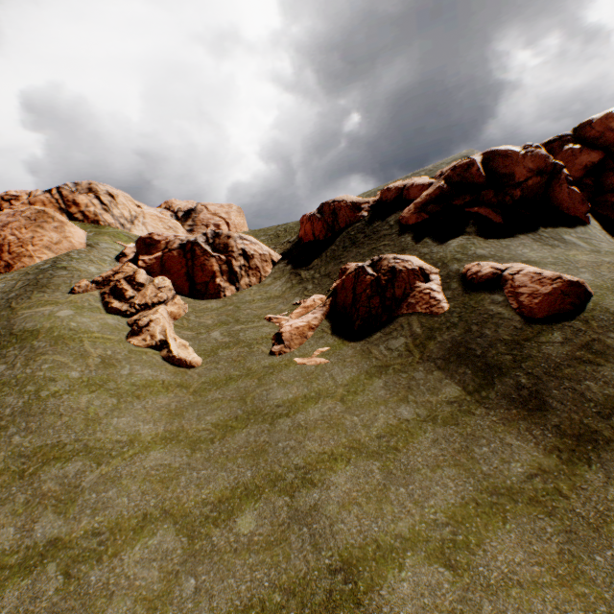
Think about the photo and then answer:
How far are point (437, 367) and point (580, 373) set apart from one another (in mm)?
4533

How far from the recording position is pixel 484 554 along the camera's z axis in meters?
7.33

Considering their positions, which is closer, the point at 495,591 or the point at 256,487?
the point at 495,591

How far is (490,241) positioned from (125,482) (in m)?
20.9

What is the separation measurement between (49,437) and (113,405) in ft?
7.40

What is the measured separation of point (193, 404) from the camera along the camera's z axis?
13.7m

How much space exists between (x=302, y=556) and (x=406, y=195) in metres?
24.9

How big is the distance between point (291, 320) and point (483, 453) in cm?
1253

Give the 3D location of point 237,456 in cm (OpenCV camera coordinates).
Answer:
(-249, 533, 1098)

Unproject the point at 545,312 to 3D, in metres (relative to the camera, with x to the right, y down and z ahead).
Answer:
(9.60, 0.21, 12.37)

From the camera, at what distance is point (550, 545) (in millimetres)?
7293

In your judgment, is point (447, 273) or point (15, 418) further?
point (447, 273)

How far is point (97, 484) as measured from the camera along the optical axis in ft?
33.0

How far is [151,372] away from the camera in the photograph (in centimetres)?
1505

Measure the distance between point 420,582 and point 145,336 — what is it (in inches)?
643

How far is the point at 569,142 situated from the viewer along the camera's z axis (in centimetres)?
2534

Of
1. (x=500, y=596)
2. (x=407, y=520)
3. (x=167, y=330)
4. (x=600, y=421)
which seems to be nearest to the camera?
(x=500, y=596)

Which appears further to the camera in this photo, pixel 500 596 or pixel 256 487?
pixel 256 487

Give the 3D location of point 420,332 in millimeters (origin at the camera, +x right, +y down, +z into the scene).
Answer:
(5436, 1216, 14680)

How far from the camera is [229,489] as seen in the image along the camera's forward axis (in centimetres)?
983

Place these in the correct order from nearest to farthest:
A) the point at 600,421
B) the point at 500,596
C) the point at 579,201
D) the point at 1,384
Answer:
the point at 500,596 < the point at 600,421 < the point at 1,384 < the point at 579,201

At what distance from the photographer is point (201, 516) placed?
913cm

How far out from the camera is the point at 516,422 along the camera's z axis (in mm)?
10031
